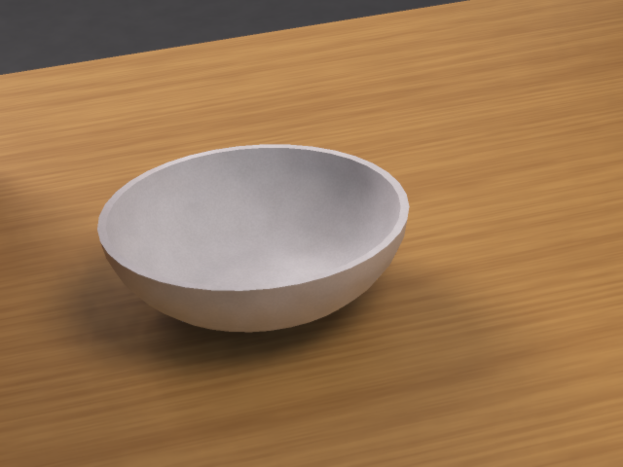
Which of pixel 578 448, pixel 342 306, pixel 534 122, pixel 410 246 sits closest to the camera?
pixel 578 448

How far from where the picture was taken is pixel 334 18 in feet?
10.99

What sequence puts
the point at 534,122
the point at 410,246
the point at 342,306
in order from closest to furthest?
1. the point at 342,306
2. the point at 410,246
3. the point at 534,122

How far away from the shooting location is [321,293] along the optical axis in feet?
1.78

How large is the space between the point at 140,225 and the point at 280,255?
54 millimetres

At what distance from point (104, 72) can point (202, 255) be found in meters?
0.20

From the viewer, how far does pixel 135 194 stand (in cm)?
60.8

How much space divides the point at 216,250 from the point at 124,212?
1.58 inches

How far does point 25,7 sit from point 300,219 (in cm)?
298.9

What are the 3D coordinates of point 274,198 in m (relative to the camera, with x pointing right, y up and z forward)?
(-0.014, 0.013, 0.630)

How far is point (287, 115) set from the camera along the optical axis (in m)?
0.74

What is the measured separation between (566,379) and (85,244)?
204 mm

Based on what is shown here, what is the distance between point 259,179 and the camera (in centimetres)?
63.1

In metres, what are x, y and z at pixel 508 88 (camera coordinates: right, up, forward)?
(0.090, 0.067, 0.749)

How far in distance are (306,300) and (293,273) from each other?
0.06 m

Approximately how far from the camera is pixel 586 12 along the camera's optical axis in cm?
82.6

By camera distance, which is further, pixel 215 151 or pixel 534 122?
pixel 534 122

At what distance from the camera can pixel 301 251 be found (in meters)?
0.62

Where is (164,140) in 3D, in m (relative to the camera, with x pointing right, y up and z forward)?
(-0.064, 0.041, 0.720)

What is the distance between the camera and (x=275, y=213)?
0.63 metres

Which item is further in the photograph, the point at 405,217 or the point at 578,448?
the point at 405,217

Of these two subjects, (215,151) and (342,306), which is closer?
(342,306)

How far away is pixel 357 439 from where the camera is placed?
1.691 ft
